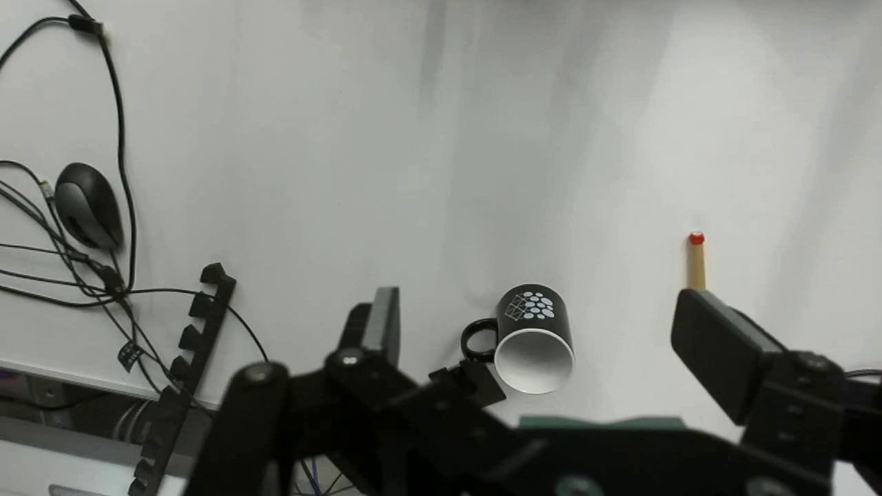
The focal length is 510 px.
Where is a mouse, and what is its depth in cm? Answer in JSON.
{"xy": [88, 206], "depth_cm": 62.5}
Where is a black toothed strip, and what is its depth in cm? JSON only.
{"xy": [196, 351], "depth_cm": 72.4}
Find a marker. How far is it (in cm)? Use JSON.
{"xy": [698, 264], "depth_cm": 55.9}
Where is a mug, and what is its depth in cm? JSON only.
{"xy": [534, 311], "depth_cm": 55.0}
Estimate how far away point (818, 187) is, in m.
0.516
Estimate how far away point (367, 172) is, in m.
0.588
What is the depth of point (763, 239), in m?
0.545
